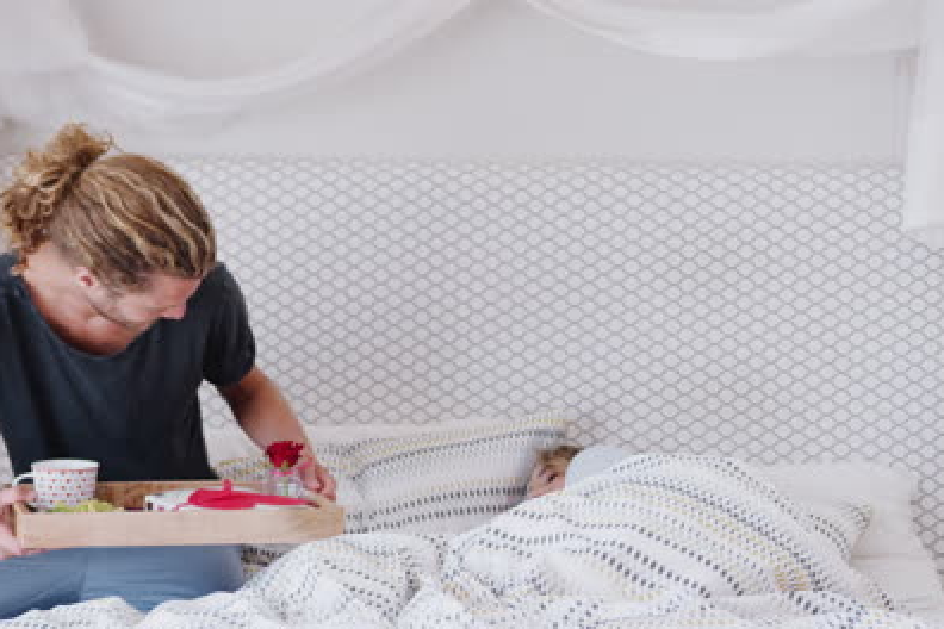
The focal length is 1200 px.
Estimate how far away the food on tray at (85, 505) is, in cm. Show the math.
Endpoints: (48, 509), (122, 509)
Actual size ≈ 10.8 cm
Apparent size = 122 − 48 = 74 px
Distance from the camera = focal length × actual size / apparent size = 1200 × 10.8 / 74 = 175.1 cm
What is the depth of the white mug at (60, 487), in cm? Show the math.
Endpoints: (11, 484), (96, 484)
Actual size ≈ 12.4 cm
Apparent size = 96 − 11 = 85 px
Distance from the camera = focal length × actual size / apparent size = 1200 × 12.4 / 85 = 175.1 cm
